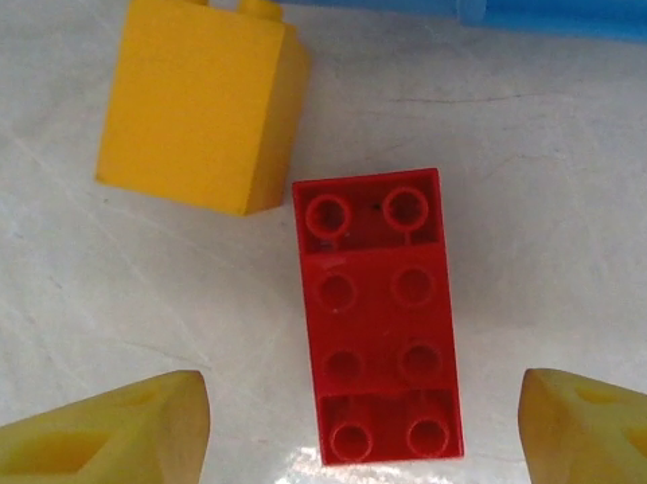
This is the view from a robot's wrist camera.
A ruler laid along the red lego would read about six centimetres.
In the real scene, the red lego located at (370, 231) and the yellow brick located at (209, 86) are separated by four centimetres, point to point.
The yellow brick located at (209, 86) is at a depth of ten centimetres.
